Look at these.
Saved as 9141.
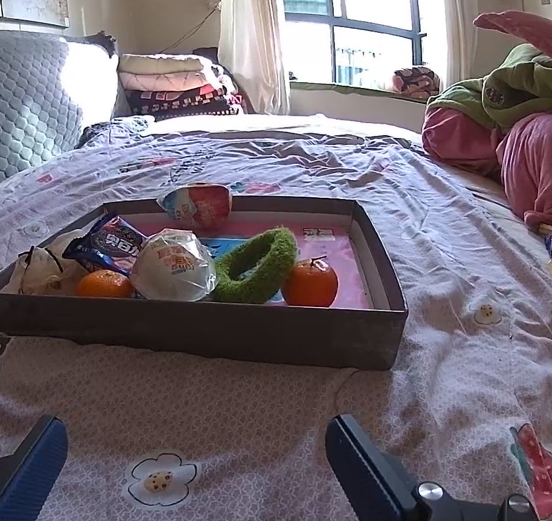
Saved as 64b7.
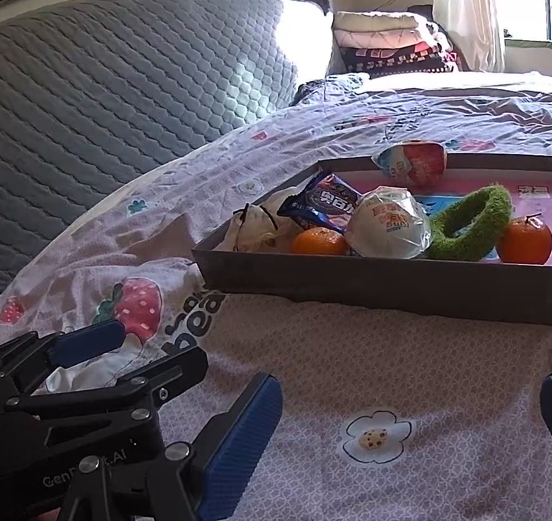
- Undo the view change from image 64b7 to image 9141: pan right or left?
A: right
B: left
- B
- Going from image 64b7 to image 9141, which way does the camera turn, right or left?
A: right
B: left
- A
